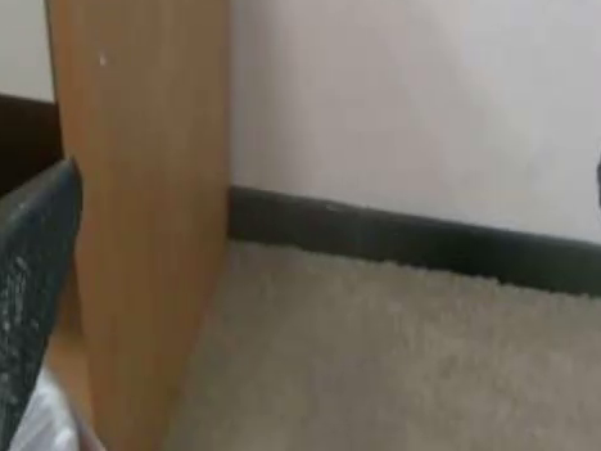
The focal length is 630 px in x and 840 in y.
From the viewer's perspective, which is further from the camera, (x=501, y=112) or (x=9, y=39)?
(x=501, y=112)

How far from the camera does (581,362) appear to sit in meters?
0.670

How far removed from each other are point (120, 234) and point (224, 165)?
285mm

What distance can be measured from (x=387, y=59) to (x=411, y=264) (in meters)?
0.196

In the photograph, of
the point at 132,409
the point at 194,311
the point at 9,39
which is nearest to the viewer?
the point at 9,39

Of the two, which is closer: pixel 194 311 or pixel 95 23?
pixel 95 23

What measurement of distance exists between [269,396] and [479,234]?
0.291m

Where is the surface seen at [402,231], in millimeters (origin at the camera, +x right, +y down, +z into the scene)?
(120, 4, 744)

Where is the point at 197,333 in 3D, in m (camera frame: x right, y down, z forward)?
(-0.108, 0.083, 0.654)

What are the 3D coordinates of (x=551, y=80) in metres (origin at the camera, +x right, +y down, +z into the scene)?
(0.262, -0.115, 0.648)

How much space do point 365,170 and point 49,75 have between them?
1.431 feet

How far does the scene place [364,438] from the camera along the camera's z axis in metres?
0.590

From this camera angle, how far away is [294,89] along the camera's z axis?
69.2cm

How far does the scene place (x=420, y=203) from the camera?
2.393ft

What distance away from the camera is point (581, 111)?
656 mm

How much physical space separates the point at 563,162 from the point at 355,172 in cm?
22.8

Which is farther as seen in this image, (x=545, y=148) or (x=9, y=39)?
(x=545, y=148)

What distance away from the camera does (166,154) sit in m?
0.509

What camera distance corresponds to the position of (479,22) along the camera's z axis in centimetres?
63.3

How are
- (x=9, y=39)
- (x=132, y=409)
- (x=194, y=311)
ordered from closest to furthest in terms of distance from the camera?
(x=9, y=39)
(x=132, y=409)
(x=194, y=311)

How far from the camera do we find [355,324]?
2.260 feet

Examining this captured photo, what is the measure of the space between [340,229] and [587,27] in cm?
31.4

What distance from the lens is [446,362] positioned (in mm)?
659
